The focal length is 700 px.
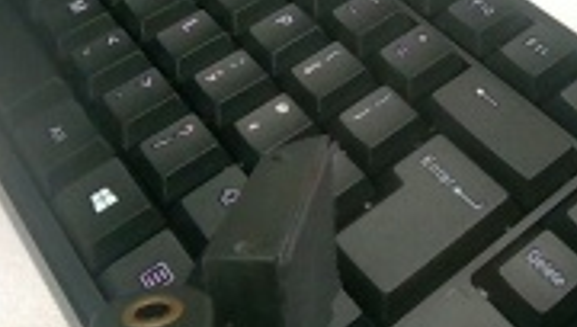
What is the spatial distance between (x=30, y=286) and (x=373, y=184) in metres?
0.082

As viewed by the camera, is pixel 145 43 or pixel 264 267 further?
pixel 145 43

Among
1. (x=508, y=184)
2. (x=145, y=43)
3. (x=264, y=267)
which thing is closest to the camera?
(x=264, y=267)

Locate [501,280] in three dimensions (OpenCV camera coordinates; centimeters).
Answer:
(4.0, 2.2, 12.8)

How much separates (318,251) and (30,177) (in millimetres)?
103

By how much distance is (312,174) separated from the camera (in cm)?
8.9

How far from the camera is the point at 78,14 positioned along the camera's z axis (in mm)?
193

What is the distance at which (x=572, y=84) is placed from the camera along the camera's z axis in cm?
14.9

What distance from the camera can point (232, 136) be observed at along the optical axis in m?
0.161

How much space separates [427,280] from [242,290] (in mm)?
68

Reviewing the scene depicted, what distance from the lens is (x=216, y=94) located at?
0.166 m

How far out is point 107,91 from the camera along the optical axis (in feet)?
0.577

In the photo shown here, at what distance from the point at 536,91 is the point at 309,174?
0.084 m

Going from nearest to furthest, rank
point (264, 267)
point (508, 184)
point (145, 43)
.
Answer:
point (264, 267)
point (508, 184)
point (145, 43)

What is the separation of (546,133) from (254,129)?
0.064m

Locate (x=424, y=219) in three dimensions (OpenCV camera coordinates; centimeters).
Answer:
(2.8, 1.1, 13.7)

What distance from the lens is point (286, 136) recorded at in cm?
15.6

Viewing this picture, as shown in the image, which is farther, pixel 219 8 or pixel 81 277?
pixel 219 8

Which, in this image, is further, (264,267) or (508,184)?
(508,184)

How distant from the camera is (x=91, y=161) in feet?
0.539

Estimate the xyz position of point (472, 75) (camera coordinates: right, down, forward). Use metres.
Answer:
(0.043, -0.020, 0.156)

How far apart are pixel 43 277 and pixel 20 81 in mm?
49

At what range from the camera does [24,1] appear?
20.3 cm
